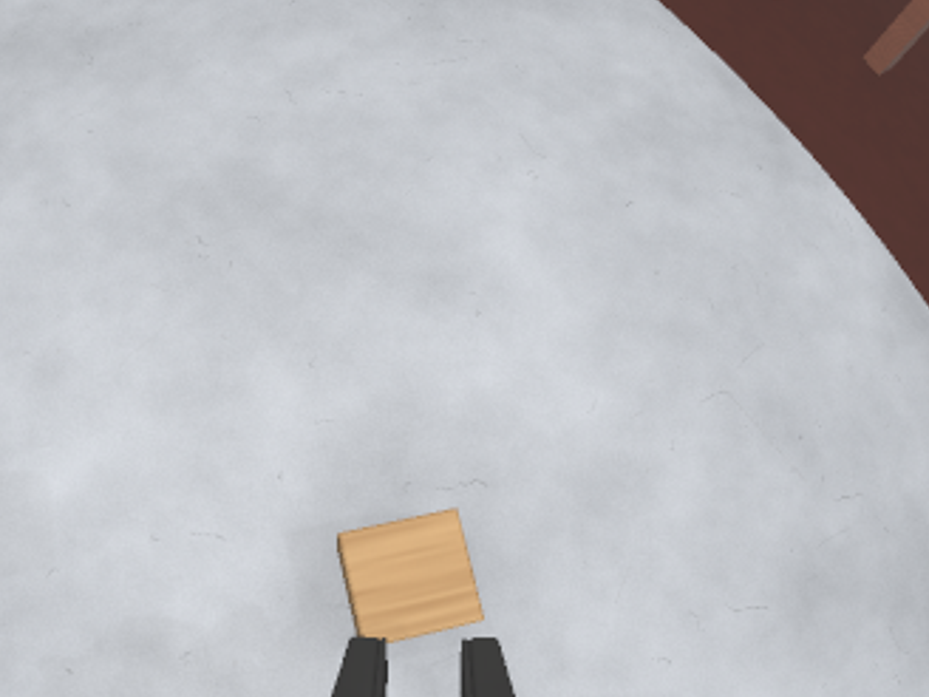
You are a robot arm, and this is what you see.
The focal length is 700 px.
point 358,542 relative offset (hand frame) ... 2 cm to the left, 1 cm up, 4 cm forward.
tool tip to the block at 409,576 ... 3 cm.
